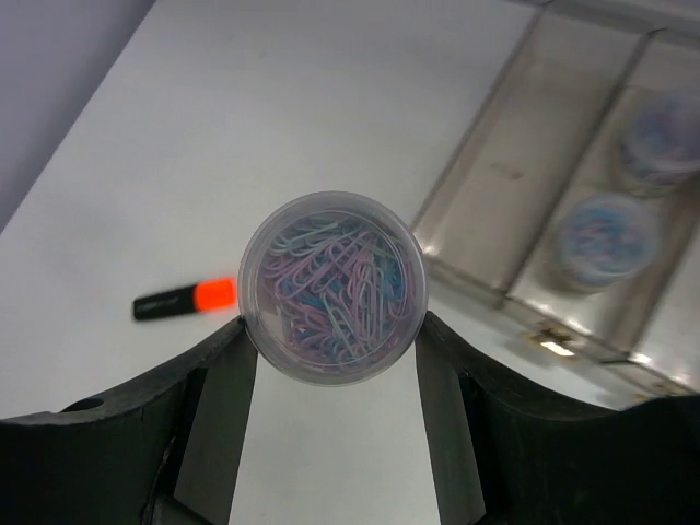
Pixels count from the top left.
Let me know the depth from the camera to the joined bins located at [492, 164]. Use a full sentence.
From where the picture was taken, the joined bins located at [492, 164] are about 362 millimeters away.
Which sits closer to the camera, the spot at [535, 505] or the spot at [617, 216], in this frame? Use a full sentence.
Out of the spot at [535, 505] and the spot at [617, 216], closest to the camera is the spot at [535, 505].
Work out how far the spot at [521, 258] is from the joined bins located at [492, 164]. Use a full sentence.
The 3D distance between the spot at [521, 258] and the joined bins located at [492, 164] comes to 84 millimeters.
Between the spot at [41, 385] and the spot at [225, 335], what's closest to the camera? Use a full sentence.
Weighing the spot at [41, 385] against the spot at [225, 335] for camera distance, the nearer is the spot at [225, 335].
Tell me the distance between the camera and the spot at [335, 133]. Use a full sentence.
From where the picture was taken, the spot at [335, 133] is about 406 millimeters away.
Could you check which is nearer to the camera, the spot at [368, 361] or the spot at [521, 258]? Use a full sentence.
Measured from the camera, the closer of the spot at [368, 361] and the spot at [521, 258] is the spot at [368, 361].
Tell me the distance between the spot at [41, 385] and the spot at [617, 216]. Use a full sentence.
The segment joining the spot at [41, 385] and the spot at [617, 216] has a length of 514 millimeters.
